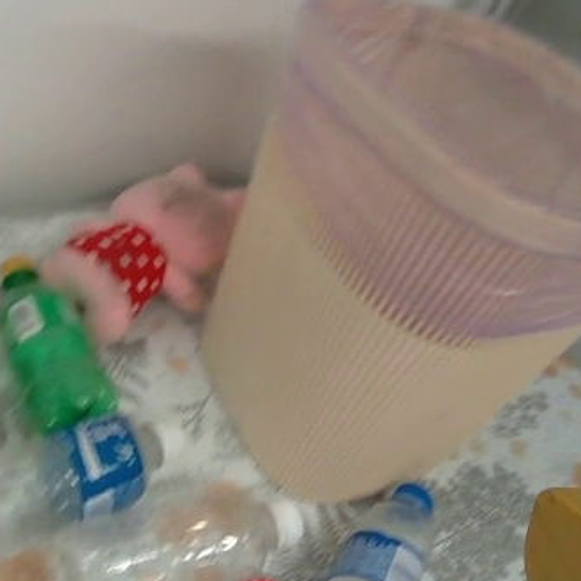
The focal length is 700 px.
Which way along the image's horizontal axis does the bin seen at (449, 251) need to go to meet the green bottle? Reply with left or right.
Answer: left
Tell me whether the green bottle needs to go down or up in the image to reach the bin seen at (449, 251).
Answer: up
